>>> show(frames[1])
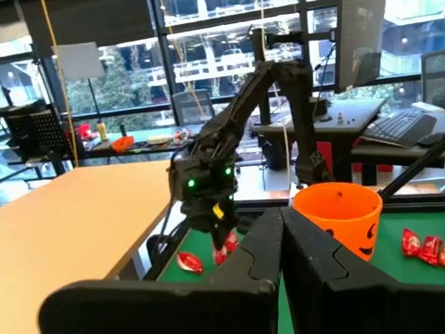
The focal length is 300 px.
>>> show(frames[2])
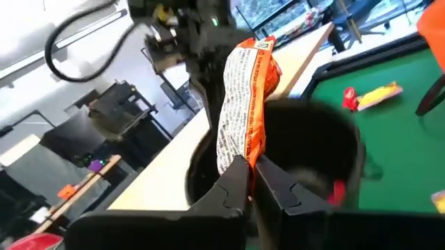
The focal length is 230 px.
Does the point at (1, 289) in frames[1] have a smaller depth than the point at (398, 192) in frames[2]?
No.
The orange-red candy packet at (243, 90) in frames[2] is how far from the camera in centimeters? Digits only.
10.7
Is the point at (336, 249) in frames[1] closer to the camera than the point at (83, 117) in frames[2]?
Yes.
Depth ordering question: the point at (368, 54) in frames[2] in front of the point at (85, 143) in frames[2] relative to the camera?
Yes.
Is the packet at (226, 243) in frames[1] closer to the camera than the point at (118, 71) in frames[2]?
Yes.
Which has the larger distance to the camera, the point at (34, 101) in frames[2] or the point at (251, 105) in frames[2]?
point at (34, 101) in frames[2]
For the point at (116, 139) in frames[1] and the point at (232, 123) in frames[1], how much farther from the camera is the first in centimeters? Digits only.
193.6
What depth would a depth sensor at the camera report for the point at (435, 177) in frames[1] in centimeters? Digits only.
90.1
